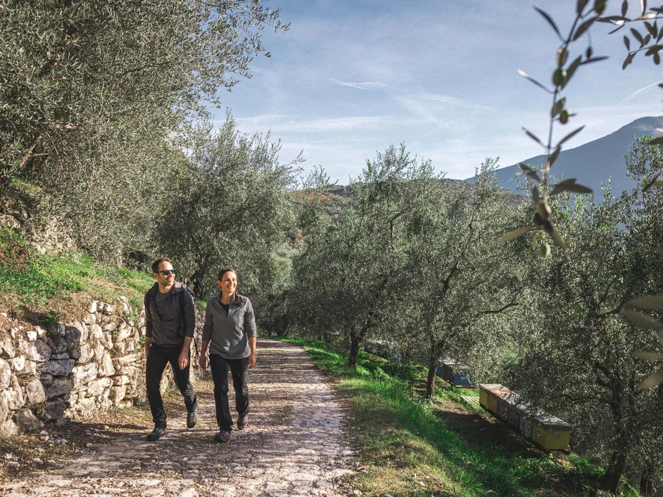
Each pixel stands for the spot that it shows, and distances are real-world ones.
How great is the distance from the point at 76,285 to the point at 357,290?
12.5 metres

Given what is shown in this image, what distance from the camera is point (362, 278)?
1892 centimetres

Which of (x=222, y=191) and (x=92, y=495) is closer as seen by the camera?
(x=92, y=495)

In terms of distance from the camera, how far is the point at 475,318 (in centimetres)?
1724

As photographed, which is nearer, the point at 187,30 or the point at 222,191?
the point at 187,30

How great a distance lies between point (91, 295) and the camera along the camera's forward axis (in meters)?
7.57

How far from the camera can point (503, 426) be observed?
19.7 meters

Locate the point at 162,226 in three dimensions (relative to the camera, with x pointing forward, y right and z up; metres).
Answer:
(17.51, -6.43, 0.83)

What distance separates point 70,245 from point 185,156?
877 cm

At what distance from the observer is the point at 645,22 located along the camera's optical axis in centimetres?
214

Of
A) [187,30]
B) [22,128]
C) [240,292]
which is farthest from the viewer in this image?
[240,292]

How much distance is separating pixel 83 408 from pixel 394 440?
4.69 metres

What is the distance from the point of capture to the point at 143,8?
782 cm

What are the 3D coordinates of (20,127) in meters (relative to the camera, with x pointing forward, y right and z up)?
(6.64, -4.52, 1.76)

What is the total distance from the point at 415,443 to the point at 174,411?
446cm

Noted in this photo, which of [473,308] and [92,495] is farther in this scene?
[473,308]

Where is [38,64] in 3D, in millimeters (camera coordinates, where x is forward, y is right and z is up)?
(6511, -4167, 2611)

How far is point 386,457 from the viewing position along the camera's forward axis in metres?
6.21

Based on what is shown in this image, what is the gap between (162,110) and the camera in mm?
9470

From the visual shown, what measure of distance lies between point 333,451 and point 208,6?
842cm

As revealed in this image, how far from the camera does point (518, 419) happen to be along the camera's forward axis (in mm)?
18504

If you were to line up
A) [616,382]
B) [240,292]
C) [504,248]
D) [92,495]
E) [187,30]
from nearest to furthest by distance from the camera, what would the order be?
1. [92,495]
2. [187,30]
3. [616,382]
4. [504,248]
5. [240,292]

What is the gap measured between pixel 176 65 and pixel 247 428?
6690 millimetres
